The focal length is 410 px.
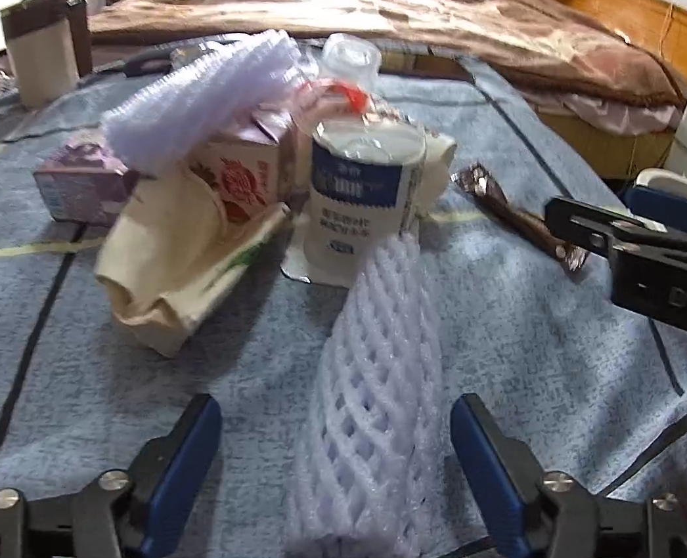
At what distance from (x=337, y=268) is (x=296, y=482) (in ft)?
0.33

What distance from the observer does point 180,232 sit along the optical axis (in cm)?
14.9

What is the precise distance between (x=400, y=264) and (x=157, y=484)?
103mm

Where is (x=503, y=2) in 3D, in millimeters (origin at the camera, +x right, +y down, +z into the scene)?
(755, -1305, 1474)

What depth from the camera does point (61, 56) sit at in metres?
0.30

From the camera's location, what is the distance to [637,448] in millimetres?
113

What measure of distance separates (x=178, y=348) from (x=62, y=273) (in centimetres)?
9.1

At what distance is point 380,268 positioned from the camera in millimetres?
140

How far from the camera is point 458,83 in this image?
1.215ft

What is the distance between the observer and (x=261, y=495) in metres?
0.11

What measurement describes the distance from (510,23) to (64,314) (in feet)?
5.53

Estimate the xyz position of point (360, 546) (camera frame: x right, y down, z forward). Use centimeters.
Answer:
(0.4, 6.5, 8.3)

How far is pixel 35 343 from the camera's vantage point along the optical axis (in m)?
0.14

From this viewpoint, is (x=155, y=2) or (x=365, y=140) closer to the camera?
(x=365, y=140)

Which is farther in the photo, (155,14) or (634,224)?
(155,14)

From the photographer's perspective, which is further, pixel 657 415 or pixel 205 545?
pixel 657 415

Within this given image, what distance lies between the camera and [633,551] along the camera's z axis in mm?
54

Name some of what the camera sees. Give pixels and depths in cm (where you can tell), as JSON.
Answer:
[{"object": "clear plastic bottle", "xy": [350, 58]}, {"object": "blue-labelled white bottle", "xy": [353, 196], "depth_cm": 15.2}, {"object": "cream paper bag", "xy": [161, 269], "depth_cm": 13.1}, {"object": "white foam net sleeve", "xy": [372, 386]}, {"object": "purple box", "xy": [84, 182], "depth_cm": 17.2}, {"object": "lilac foam sheet", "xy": [201, 91], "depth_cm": 14.3}]
